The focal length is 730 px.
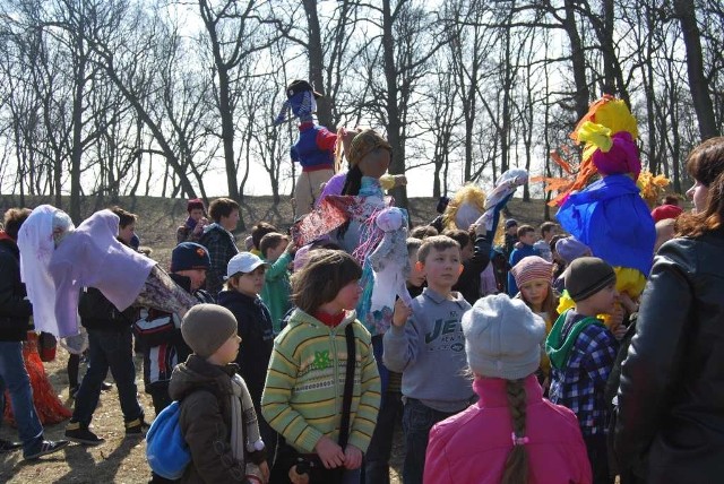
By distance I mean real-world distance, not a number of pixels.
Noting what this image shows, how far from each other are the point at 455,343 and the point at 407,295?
0.35m

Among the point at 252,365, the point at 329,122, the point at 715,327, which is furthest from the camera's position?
the point at 329,122

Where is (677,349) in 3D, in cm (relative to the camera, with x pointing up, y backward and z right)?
(-33, -226, 97)

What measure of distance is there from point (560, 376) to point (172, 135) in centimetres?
4128

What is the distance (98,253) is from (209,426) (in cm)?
258

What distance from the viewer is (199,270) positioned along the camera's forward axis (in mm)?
5594

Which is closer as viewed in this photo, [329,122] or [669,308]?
[669,308]

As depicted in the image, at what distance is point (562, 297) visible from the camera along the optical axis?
4484 millimetres

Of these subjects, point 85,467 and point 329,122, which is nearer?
point 85,467

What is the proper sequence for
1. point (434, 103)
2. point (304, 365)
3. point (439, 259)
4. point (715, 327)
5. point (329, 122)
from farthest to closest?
1. point (434, 103)
2. point (329, 122)
3. point (439, 259)
4. point (304, 365)
5. point (715, 327)

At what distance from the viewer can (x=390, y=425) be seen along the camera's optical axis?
4.59 m

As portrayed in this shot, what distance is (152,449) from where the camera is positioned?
3.19 metres

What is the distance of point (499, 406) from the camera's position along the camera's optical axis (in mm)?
2447

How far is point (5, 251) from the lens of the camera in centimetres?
581

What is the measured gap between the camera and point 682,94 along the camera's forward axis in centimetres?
2941

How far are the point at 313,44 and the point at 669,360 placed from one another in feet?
51.9

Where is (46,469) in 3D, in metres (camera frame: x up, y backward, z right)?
(-1.80, -5.79, -2.49)

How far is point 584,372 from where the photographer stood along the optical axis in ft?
11.9

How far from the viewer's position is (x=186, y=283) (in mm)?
5652

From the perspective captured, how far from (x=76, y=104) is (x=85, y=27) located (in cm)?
478

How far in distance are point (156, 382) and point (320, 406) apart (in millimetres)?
2582

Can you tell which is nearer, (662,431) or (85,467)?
(662,431)

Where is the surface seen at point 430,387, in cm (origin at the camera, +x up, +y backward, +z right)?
(-76, -381, 36)
